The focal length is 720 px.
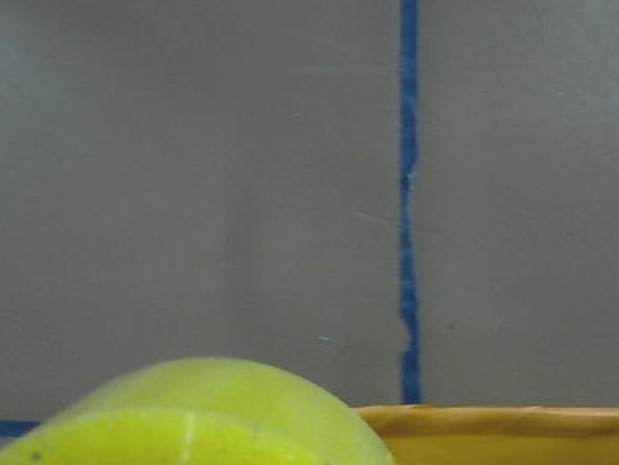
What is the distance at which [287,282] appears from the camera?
1.282ft

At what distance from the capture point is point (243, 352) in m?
0.391

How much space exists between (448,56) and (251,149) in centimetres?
12.2

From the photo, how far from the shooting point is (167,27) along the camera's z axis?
45.7 centimetres

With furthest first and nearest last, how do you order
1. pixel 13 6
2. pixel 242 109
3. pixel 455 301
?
1. pixel 13 6
2. pixel 242 109
3. pixel 455 301

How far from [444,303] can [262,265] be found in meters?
0.104

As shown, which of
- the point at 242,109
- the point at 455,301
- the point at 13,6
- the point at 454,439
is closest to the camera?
the point at 454,439

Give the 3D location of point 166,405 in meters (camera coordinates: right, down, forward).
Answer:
(-0.024, 0.029, 0.119)

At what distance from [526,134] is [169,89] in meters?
0.217

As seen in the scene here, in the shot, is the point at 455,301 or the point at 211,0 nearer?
the point at 455,301

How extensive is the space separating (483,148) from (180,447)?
28.8cm

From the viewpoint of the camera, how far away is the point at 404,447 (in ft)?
0.954

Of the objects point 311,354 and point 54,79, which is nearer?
point 311,354

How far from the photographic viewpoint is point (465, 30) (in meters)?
0.386

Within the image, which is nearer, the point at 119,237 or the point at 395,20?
the point at 395,20

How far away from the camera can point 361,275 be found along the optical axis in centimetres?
37.7

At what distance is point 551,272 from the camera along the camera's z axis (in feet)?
1.125

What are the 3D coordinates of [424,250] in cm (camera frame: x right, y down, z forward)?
(6.0, 0.9, 36.7)

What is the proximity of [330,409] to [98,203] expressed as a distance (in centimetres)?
33.5

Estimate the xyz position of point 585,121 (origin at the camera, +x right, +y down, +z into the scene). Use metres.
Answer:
(0.138, -0.055, 0.353)

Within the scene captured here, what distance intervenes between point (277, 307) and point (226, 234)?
5.4cm

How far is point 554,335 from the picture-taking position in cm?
33.6

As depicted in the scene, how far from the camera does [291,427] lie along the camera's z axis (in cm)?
12.2
